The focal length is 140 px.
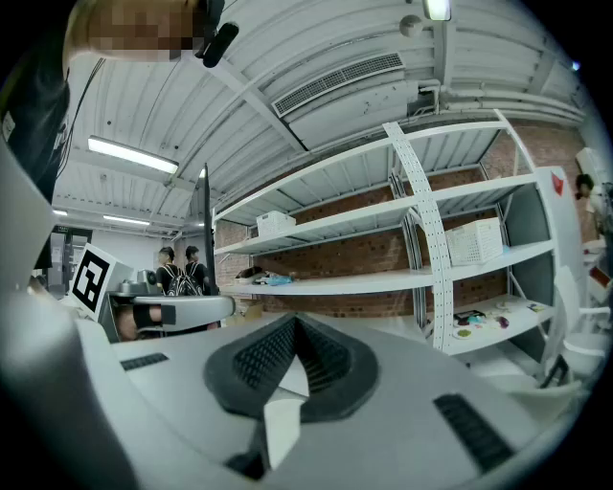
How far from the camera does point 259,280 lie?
4.732 feet

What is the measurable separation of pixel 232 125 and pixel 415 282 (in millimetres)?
2244

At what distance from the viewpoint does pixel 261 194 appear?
120.9 cm

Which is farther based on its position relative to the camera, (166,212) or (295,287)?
(166,212)

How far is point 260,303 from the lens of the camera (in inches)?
51.60

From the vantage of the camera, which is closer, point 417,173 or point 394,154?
point 417,173

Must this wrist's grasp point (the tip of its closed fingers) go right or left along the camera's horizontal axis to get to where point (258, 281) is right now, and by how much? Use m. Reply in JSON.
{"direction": "left", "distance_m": 0.415}

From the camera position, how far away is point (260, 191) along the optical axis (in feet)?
3.983

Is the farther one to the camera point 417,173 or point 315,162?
point 315,162

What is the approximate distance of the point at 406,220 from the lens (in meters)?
1.111

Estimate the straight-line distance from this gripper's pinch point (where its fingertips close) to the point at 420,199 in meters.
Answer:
0.866

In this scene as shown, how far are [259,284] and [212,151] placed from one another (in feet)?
6.283

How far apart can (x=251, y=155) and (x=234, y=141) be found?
13.84 inches

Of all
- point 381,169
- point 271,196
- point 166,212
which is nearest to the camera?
point 381,169

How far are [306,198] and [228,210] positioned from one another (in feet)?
2.807

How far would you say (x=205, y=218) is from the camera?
555 mm

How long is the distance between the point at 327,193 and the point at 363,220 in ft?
1.935

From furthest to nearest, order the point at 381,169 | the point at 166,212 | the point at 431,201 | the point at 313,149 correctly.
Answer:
the point at 166,212 > the point at 313,149 > the point at 381,169 > the point at 431,201

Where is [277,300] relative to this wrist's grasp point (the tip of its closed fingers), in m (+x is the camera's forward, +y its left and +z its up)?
(1.706, 0.283, -0.695)

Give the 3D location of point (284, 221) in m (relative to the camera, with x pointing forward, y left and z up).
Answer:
(1.300, 0.132, 0.206)

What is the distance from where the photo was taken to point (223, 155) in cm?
177.2

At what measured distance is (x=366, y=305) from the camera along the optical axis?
127.8 cm

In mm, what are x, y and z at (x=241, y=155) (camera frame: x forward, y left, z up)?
(1855, 847, 1308)

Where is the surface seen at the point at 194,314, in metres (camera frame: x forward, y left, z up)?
(0.113, 0.100, -0.067)

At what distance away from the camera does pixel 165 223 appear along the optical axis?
119.68 inches

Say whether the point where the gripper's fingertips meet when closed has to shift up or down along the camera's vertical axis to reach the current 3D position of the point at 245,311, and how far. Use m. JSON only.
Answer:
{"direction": "down", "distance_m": 0.549}

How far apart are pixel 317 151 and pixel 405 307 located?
75.30 inches
